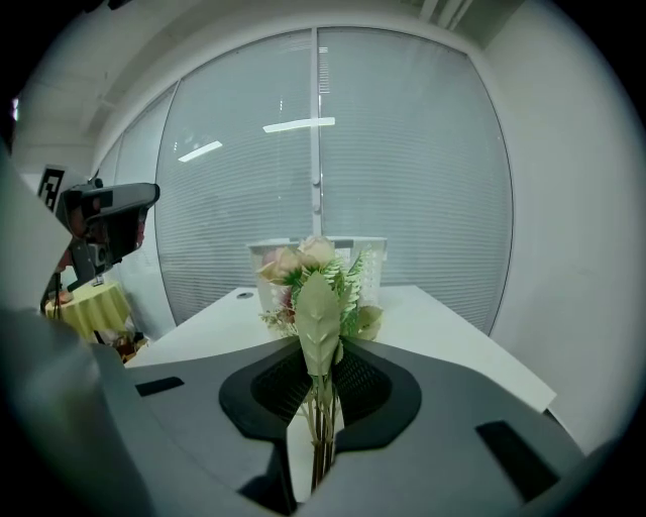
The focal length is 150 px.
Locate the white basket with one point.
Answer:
[370,264]

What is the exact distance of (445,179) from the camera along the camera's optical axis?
0.51m

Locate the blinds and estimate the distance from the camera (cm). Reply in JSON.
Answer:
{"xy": [405, 151], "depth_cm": 50.8}

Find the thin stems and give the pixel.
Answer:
(322,443)

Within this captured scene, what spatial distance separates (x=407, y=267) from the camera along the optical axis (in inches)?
23.47

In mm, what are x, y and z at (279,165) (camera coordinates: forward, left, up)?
(570, 187, 398)

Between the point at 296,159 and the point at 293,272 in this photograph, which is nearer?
the point at 293,272

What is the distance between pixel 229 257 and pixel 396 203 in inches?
30.65

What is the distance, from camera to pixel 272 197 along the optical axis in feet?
1.96

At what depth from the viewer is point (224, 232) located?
64.1 centimetres

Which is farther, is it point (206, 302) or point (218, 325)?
point (206, 302)

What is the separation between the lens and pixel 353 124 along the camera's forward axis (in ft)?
1.67

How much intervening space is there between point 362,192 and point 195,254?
883mm

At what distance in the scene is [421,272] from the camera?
23.31 inches

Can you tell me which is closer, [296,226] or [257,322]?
[257,322]

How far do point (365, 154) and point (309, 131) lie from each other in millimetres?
259

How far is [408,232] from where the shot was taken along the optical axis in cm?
57.1

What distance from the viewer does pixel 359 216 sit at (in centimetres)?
58.2

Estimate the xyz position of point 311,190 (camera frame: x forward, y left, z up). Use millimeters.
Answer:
(581, 49, 278)

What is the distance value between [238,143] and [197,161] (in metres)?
0.27
